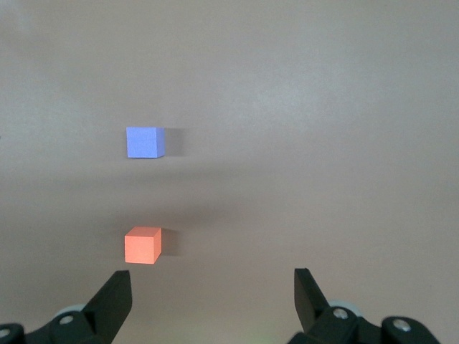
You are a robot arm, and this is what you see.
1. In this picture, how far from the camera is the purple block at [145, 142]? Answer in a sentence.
The camera's distance to the purple block at [145, 142] comes out to 22 in.
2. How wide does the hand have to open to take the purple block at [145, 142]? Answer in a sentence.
To grasp the purple block at [145, 142], the gripper must open about 3 in.
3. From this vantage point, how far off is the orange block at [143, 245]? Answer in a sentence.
In this image, the depth of the orange block at [143, 245] is roughly 23 in.
